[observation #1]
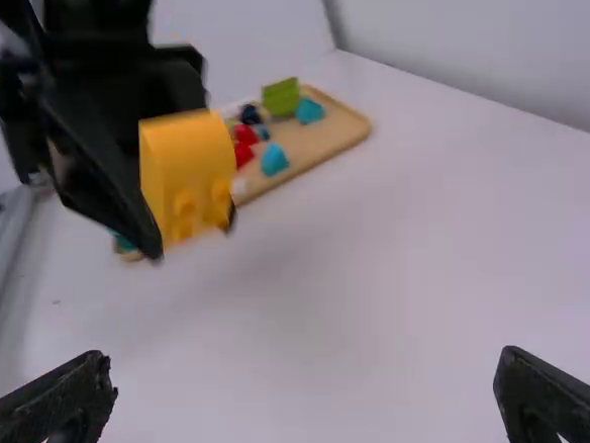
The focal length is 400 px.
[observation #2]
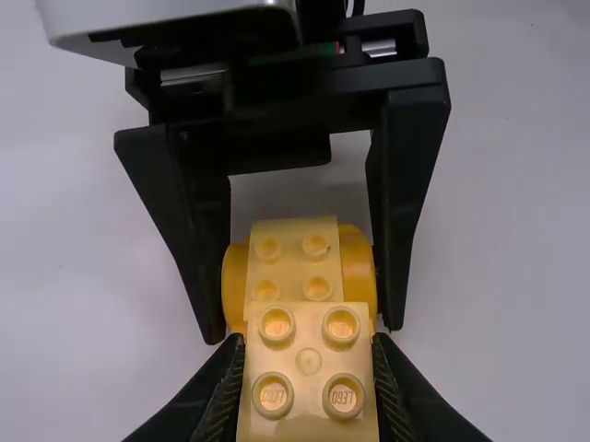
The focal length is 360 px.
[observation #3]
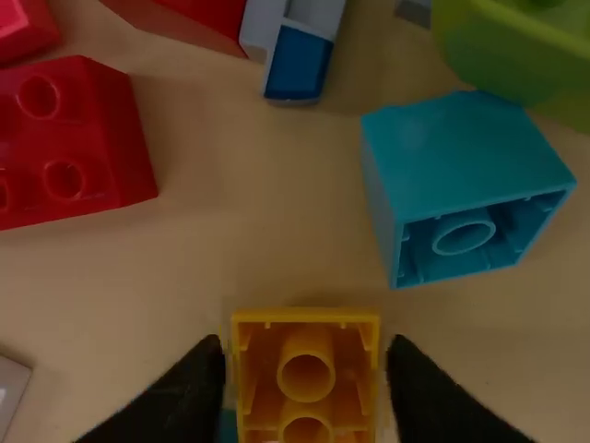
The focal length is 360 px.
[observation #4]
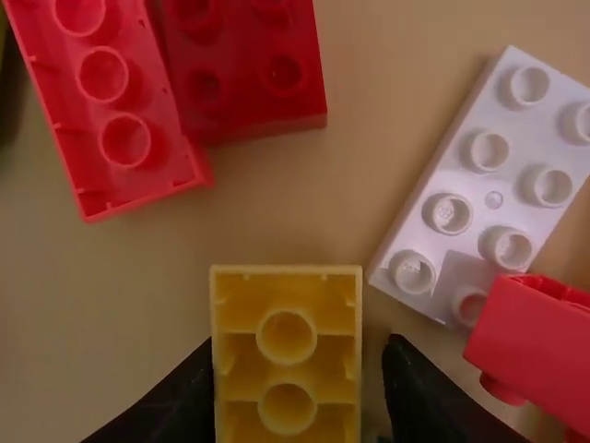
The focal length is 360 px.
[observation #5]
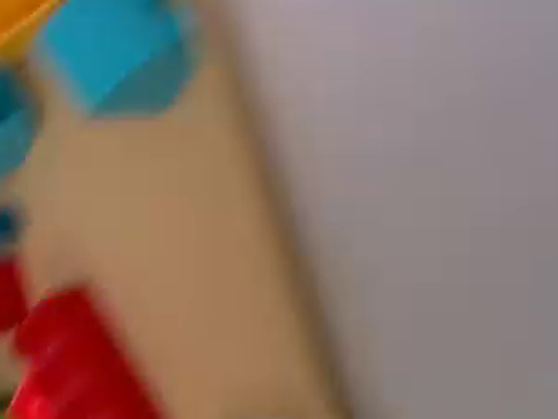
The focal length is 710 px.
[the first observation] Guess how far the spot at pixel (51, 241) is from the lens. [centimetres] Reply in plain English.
The camera sees the spot at pixel (51, 241) at a depth of 62.7 cm.

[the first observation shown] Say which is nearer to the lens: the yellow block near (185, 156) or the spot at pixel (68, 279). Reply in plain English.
The yellow block near (185, 156) and the spot at pixel (68, 279) differ in depth, and the closer of them is the yellow block near (185, 156).

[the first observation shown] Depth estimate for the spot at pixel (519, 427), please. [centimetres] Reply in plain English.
The distance from the camera to the spot at pixel (519, 427) is 8.3 cm.

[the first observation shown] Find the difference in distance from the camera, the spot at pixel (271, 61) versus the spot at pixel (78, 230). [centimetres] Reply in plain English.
The distance from the camera to the spot at pixel (271, 61) minus the distance to the spot at pixel (78, 230) comes out to 15.2 cm.

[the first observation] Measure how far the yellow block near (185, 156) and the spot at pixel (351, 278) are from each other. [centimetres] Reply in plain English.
The straight-line distance between the yellow block near (185, 156) and the spot at pixel (351, 278) is 24.3 cm.

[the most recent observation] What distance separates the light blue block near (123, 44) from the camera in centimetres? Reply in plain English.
The light blue block near (123, 44) appears at a camera distance of 19.7 cm.

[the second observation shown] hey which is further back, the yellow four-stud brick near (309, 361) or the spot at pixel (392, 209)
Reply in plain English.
Between the yellow four-stud brick near (309, 361) and the spot at pixel (392, 209), the greater distance from the camera belongs to the spot at pixel (392, 209).

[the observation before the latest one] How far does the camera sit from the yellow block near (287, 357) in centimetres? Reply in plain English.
The scene depth at the yellow block near (287, 357) is 7.4 cm.

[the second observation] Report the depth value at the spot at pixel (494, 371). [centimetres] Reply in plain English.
Along the camera's viewing axis, the spot at pixel (494, 371) is 13.2 cm out.

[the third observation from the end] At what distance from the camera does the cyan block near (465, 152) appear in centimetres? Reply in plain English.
The camera is separated from the cyan block near (465, 152) by 7.0 cm.

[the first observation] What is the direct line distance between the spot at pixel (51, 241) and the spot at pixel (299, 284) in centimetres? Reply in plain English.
The straight-line distance between the spot at pixel (51, 241) and the spot at pixel (299, 284) is 46.5 cm.

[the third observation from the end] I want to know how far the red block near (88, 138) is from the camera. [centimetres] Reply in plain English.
Seen from the camera, the red block near (88, 138) lies at a depth of 7.7 cm.

